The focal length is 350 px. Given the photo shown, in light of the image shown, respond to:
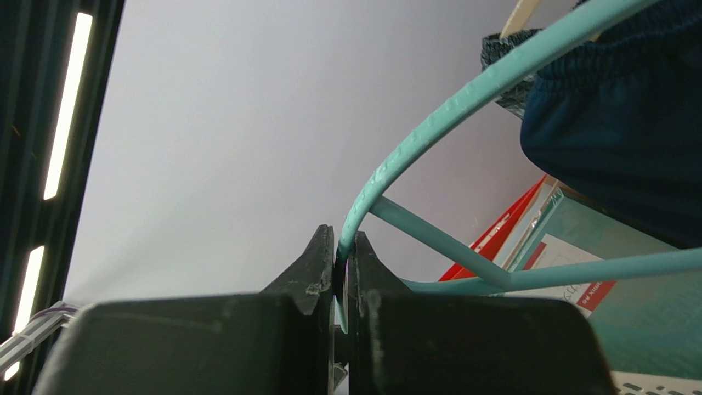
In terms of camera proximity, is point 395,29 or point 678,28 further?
point 395,29

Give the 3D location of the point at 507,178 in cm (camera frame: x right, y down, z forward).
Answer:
(29.5, -3.3, 64.6)

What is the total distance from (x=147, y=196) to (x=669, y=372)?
83.2 centimetres

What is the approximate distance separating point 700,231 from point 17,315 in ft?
11.072

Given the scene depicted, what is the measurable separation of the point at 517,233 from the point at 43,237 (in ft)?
9.778

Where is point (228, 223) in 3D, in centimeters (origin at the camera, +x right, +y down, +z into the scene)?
(-23.0, 5.3, 68.8)

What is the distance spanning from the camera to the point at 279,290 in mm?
82

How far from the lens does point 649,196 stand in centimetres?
30.4

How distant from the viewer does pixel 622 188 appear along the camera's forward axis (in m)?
0.308

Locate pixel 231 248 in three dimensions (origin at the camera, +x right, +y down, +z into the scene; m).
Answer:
(-0.229, 0.105, 0.704)

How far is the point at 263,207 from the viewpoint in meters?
0.676

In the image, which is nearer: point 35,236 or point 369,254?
point 369,254

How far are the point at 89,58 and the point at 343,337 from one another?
265.5cm

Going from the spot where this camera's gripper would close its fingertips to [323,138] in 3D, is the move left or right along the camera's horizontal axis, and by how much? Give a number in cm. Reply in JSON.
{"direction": "left", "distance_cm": 4.1}

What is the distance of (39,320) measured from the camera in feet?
2.161

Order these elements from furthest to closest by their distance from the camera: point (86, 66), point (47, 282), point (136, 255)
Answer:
point (47, 282) > point (86, 66) > point (136, 255)

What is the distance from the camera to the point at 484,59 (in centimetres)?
38.7

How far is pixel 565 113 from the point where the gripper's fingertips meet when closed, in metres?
0.223

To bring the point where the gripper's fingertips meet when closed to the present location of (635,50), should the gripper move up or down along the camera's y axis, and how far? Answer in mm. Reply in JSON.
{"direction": "up", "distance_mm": 107}

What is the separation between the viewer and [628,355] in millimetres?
411

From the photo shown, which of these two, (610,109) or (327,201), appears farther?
(327,201)

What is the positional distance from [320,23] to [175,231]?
1.565 ft

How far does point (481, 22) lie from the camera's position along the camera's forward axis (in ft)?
1.861

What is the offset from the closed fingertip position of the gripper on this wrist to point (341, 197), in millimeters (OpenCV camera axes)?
(-9, -14, 516)

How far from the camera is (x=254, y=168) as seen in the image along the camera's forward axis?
2.144 ft

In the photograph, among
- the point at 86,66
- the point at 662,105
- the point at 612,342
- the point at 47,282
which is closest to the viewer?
the point at 662,105

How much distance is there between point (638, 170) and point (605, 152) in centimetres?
3.4
